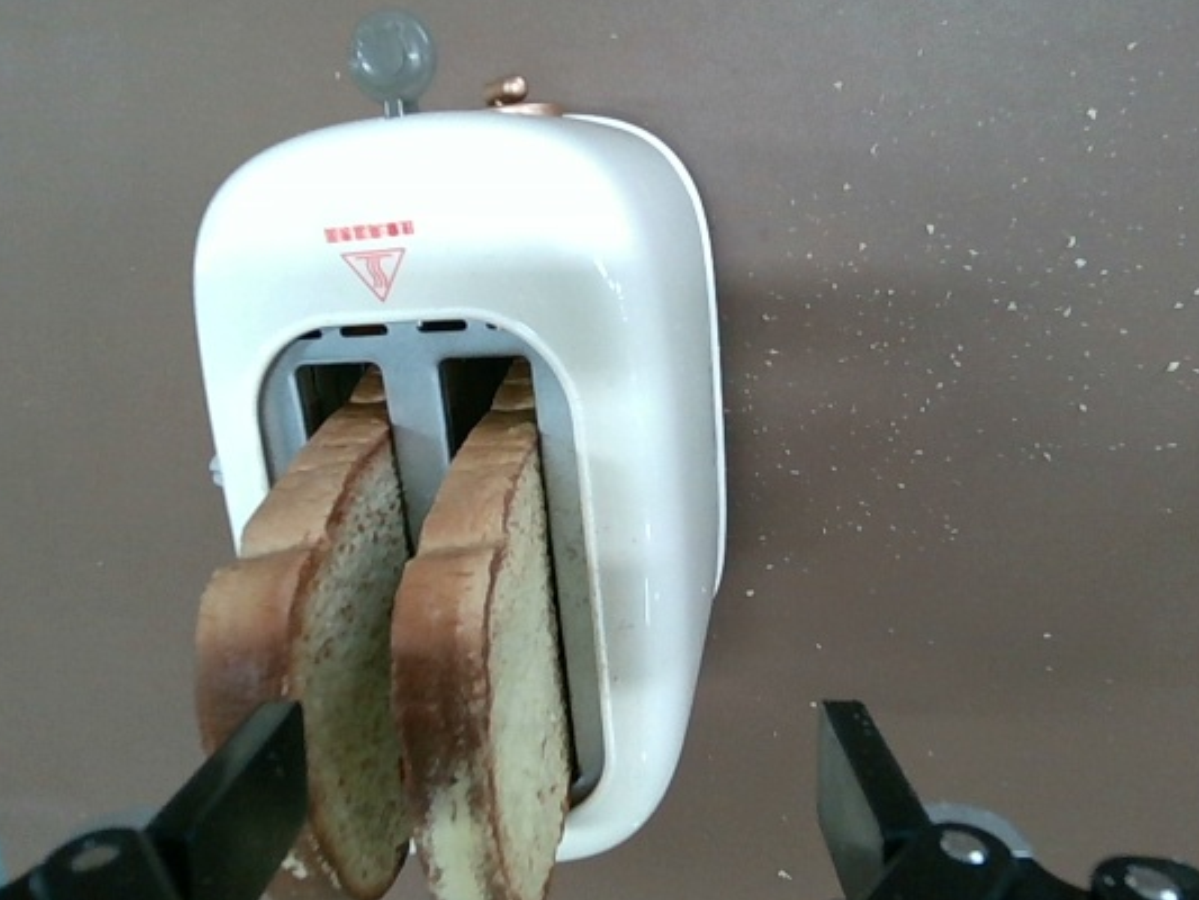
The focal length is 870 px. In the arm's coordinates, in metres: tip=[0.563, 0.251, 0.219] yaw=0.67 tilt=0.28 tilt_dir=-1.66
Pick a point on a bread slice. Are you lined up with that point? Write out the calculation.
Bread slice: at (293, 622)
Where the gripper would land: (629, 555)
Offset right in the picture ≈ -0.059 m
Offset up in the picture ≈ 0.011 m, ignoring height (the point only appears below the landing spot because of the viewpoint)
Picture right, in the arm's axes = (cos(yaw), sin(yaw)) = (cos(0.67), sin(0.67)) = (0.784, 0.621)
Picture up, in the arm's axes = (-sin(yaw), cos(yaw)) = (-0.621, 0.784)
Move = offset right × picture right + offset up × picture up = -0.059 × (0.784, 0.621) + 0.011 × (-0.621, 0.784) = (-0.053, -0.028) m
Target = tip + move = (0.563, 0.251) + (-0.053, -0.028) = (0.510, 0.223) m
Length of the move = √((-0.053)² + (-0.028)²) = 0.060 m
Lined up (within 0.02 m)? 0.060 ≥ 0.02, so no
